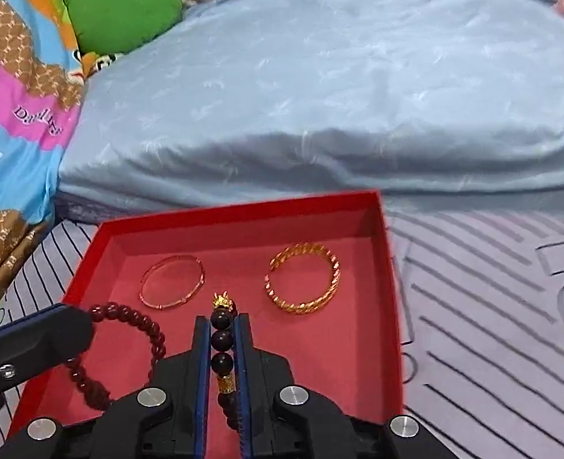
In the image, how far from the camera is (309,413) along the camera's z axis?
74 mm

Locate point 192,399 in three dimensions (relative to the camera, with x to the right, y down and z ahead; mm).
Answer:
(-20, 41, 77)

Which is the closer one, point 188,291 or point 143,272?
point 188,291

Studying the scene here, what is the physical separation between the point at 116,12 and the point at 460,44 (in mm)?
841

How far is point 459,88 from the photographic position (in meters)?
0.361

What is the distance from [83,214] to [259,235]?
338 millimetres

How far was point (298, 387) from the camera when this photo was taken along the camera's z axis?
0.274ft

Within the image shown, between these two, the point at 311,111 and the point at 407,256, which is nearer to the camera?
the point at 407,256

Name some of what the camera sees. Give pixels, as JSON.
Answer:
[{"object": "black bead bracelet", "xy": [223, 354]}, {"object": "red tray", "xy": [390, 314]}]

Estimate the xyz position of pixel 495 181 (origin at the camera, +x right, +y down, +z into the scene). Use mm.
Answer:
(233, -52, 332)

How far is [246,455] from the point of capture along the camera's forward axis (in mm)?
66

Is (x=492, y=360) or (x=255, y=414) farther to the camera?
(x=492, y=360)

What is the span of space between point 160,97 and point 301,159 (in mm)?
274

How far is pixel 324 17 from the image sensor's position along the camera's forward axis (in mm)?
630

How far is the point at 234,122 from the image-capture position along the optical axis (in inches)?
15.33

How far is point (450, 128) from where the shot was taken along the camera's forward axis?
1.051ft

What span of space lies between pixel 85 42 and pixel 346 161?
2.664ft

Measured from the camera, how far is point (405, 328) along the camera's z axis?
0.731ft
